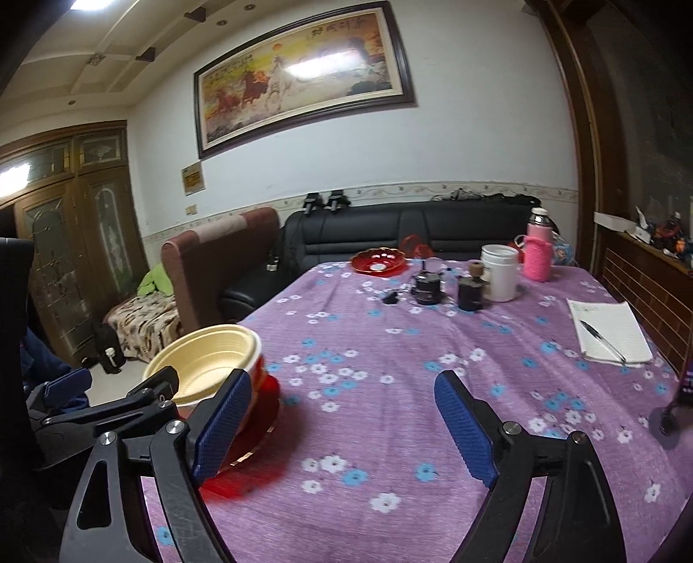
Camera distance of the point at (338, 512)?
It's 18.7 centimetres away.
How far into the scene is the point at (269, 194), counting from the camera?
Depth: 199.3 centimetres.
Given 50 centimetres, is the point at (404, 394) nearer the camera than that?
Yes
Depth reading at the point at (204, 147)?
194.0 centimetres or so.
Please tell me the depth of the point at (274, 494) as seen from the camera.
Maybe 20.7 centimetres.
